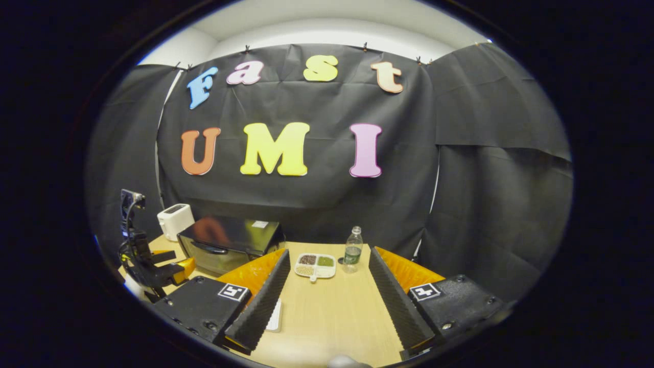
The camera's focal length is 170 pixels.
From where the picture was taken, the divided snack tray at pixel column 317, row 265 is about 57.2cm away.
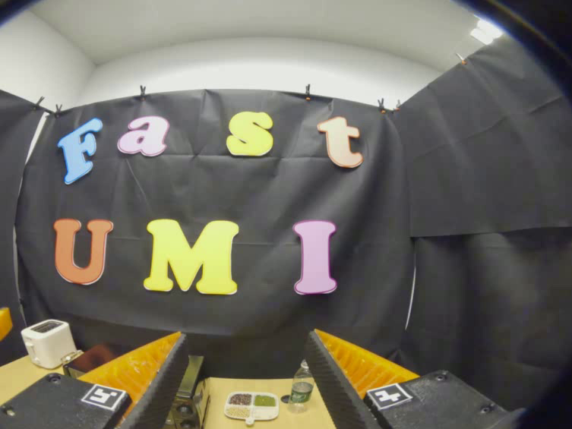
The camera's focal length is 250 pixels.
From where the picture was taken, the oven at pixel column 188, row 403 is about 32.4cm away.
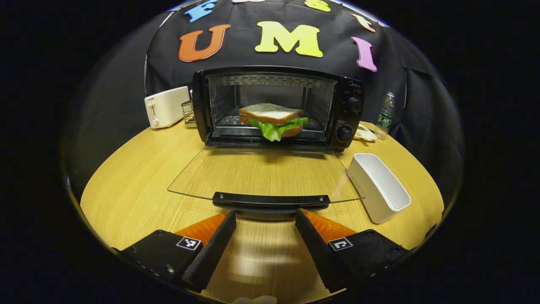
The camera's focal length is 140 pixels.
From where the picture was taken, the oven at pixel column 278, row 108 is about 26.7cm away.
